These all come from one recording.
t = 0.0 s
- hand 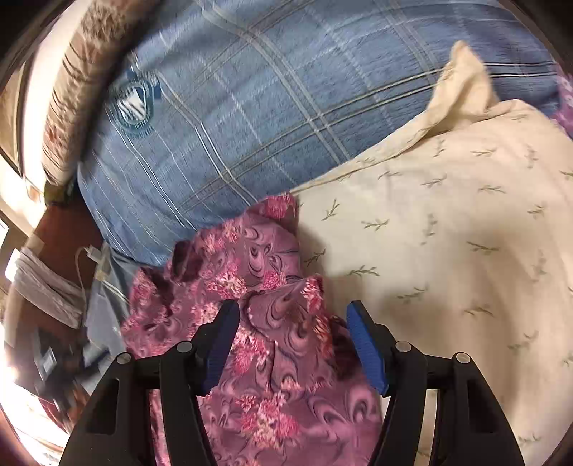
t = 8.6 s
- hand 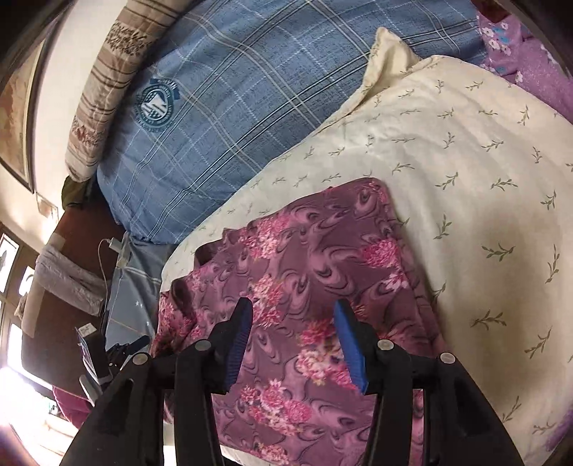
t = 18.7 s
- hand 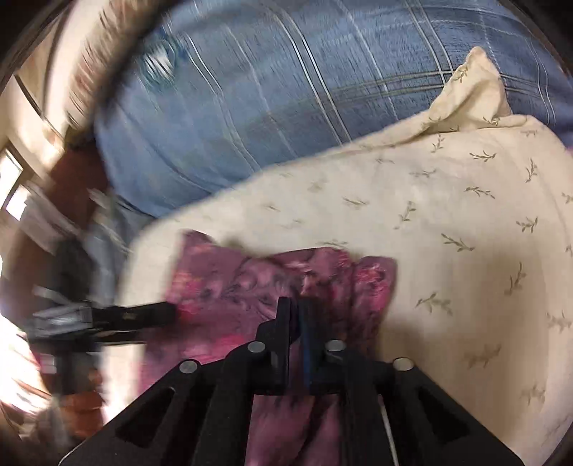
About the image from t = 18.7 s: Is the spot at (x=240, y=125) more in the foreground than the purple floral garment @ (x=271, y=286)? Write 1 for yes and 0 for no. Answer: 0
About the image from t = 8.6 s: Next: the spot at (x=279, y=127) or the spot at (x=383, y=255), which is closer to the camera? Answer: spot at (x=383, y=255)
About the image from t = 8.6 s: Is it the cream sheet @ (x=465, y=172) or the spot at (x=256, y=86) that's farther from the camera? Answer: spot at (x=256, y=86)
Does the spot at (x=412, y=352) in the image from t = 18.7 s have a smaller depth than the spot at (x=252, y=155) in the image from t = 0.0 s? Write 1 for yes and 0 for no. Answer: 1
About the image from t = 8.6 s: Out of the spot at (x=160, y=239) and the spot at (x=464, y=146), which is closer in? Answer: spot at (x=464, y=146)
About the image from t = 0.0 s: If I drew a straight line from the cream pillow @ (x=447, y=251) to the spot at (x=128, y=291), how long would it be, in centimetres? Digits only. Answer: 67.4
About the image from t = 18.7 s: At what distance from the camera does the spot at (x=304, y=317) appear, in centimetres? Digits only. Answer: 10.0
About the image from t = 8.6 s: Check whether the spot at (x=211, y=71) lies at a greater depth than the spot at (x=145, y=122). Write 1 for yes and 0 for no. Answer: 0
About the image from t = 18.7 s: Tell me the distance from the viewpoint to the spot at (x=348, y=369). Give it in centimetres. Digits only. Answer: 6.4
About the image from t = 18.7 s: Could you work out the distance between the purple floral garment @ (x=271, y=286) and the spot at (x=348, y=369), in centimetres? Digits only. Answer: 8.3
